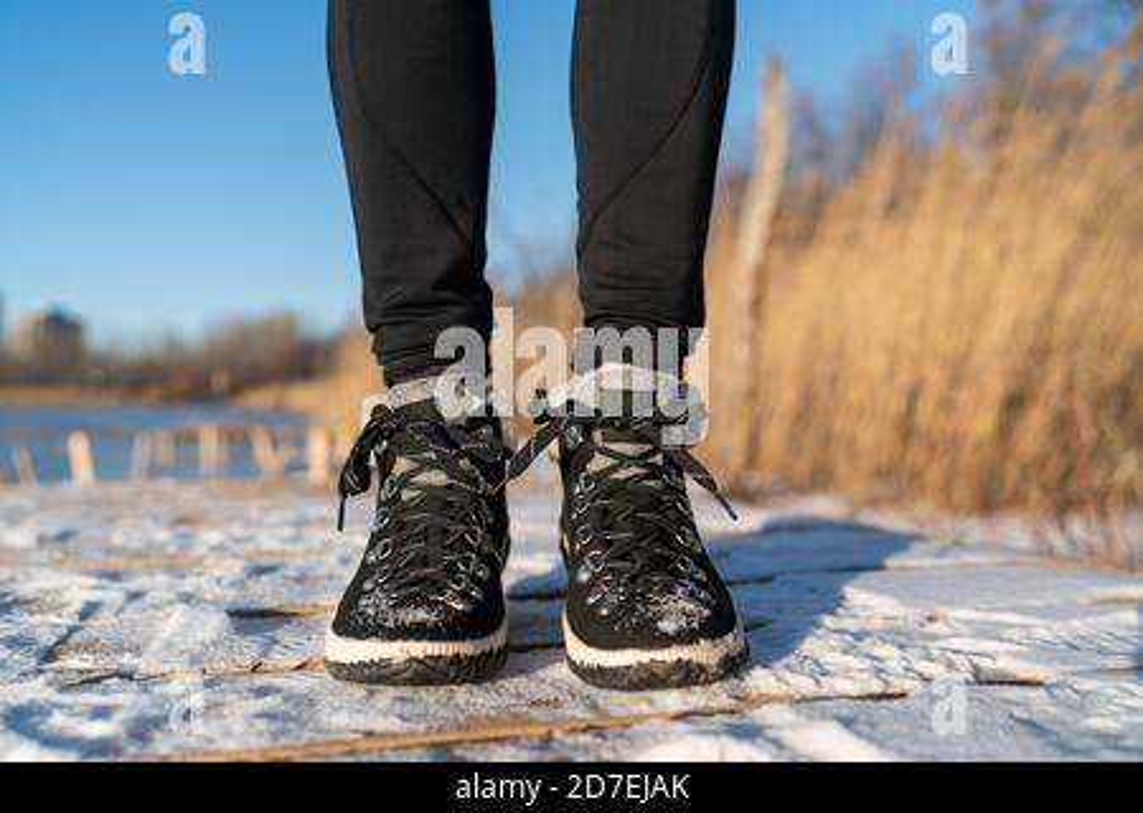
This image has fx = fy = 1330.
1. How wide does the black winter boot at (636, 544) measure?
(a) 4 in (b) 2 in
a
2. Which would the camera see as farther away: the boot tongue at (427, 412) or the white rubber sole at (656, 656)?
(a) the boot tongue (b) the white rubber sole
a
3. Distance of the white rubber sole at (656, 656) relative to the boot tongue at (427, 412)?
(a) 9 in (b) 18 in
a
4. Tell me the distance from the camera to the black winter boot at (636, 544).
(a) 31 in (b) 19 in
a
